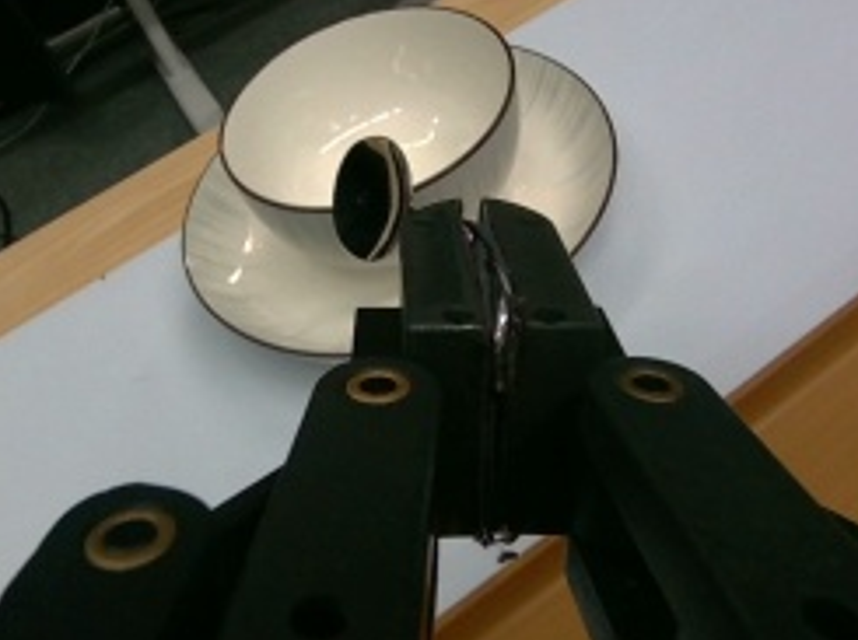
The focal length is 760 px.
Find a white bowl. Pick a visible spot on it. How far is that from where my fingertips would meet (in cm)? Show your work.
Where the fingertips would meet: at (464, 292), depth ≈ 11.4 cm
White bowl: at (390, 82), depth ≈ 32.4 cm
Forward = object depth − fingertip depth = 32.4 − 11.4 = 21.0 cm
Right of the fingertips ≈ -1.4 cm
Down from the fingertips ≈ -7.5 cm
Distance = √(forward² + right² + down²) = √(21.0² + (-1.4)² + (-7.5)²) = 22.3 cm
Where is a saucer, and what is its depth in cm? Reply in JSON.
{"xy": [281, 299], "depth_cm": 30.4}
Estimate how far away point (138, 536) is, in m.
0.06
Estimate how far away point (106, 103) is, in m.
1.73
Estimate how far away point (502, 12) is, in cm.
45.7
